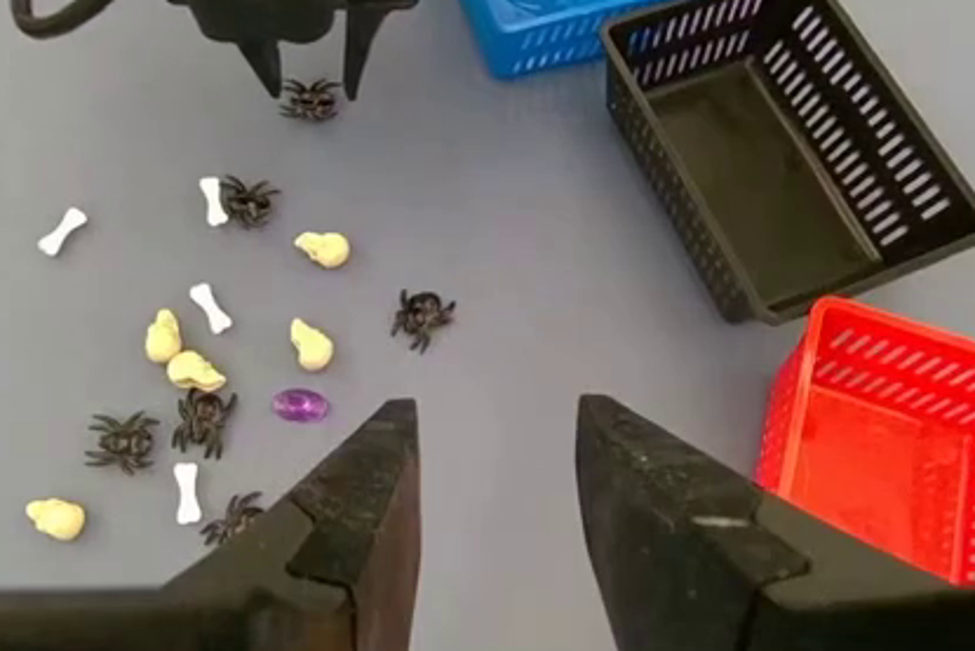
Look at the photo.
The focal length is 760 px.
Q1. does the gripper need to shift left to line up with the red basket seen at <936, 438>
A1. No.

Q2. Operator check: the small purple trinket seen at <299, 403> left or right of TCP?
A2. That's left.

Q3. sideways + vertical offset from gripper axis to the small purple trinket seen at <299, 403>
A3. It's 6.4 cm to the left and 9.8 cm down in the gripper's frame.

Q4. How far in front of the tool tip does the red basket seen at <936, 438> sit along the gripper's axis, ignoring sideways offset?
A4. About 19.8 cm.

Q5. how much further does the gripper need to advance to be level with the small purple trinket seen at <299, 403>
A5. The small purple trinket seen at <299, 403>: 20.4 cm.

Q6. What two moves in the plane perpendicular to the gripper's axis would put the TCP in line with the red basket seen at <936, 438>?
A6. To line the gripper up with the red basket seen at <936, 438> in its own frame, it should move 21.8 cm to the right and 11.2 cm down.

